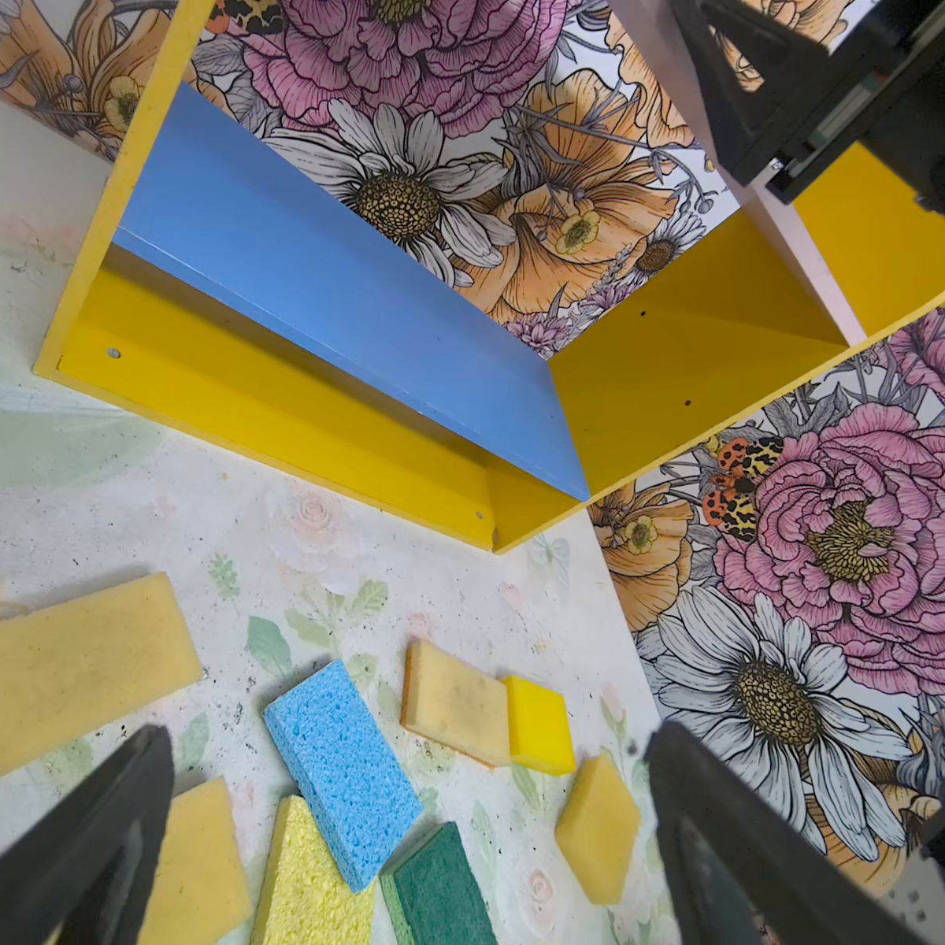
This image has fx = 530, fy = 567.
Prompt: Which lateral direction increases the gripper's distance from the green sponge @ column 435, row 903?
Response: Left

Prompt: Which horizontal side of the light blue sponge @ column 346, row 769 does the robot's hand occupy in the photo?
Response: Right

